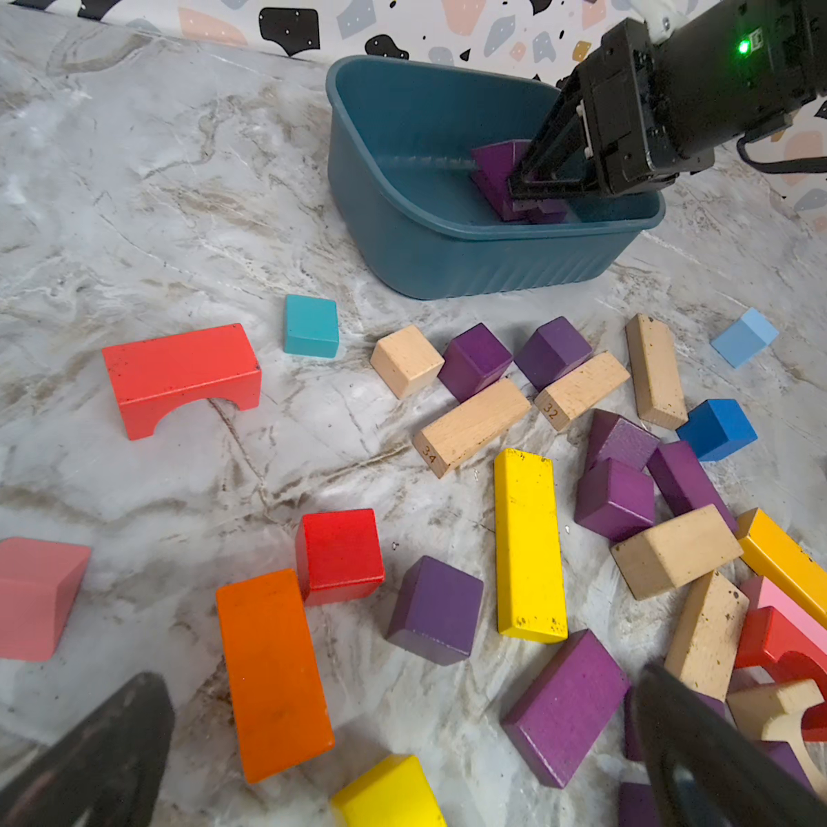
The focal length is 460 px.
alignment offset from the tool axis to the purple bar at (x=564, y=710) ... 67 millimetres right, 102 millimetres down
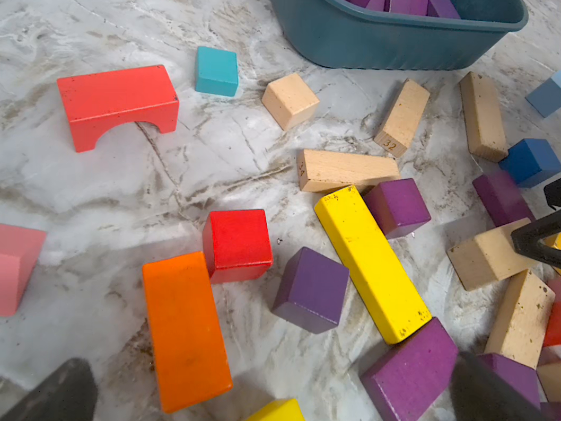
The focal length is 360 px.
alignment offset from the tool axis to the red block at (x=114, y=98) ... 86 millimetres left, 33 millimetres up
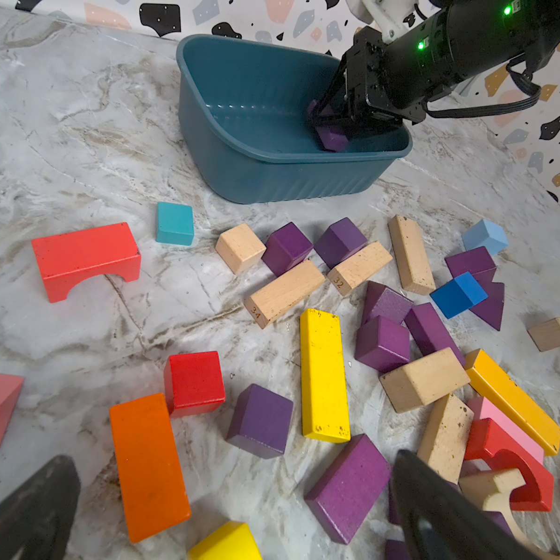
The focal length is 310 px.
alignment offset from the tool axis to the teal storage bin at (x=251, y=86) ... 17 millimetres right, 117 millimetres up
